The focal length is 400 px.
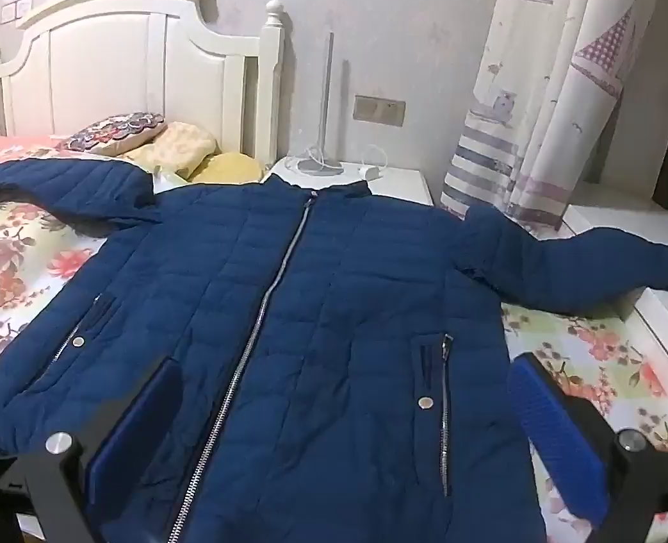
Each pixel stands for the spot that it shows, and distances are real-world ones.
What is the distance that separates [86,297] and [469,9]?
127.0cm

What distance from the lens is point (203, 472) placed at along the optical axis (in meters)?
0.248

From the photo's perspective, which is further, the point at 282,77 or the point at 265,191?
the point at 282,77

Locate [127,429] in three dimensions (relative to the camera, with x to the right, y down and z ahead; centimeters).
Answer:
(-5.0, 3.9, 8.1)

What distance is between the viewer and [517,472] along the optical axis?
261mm

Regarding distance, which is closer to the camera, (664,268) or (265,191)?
(664,268)

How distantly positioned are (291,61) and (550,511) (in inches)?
52.03

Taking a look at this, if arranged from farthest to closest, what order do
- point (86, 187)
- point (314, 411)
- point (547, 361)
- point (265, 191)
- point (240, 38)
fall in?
1. point (240, 38)
2. point (265, 191)
3. point (86, 187)
4. point (547, 361)
5. point (314, 411)

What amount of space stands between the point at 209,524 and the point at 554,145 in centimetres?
69.3

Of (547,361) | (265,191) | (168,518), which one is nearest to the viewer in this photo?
(168,518)

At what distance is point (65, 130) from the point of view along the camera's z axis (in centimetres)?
130.7

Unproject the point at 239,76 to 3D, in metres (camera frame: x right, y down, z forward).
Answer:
(-0.320, -0.638, 1.174)

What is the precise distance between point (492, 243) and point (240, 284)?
0.343 meters

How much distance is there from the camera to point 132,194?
54.6 centimetres

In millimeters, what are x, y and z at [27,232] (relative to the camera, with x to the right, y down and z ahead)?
(-446, -48, 445)

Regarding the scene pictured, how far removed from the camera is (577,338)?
16.18 inches

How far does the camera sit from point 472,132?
3.200 feet

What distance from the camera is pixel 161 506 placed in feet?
0.716

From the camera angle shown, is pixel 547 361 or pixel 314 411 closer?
pixel 314 411

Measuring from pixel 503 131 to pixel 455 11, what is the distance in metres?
0.474

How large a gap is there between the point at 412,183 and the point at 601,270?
804 mm

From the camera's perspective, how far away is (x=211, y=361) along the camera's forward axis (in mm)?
340

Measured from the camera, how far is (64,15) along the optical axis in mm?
1036
